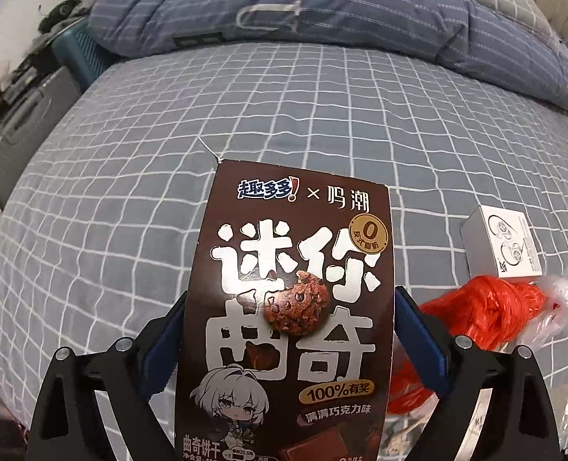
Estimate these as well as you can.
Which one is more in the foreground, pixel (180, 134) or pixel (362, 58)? pixel (180, 134)
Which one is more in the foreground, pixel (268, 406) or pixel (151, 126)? pixel (268, 406)
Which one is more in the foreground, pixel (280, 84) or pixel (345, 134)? pixel (345, 134)
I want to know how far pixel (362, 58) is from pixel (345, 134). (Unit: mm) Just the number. 214
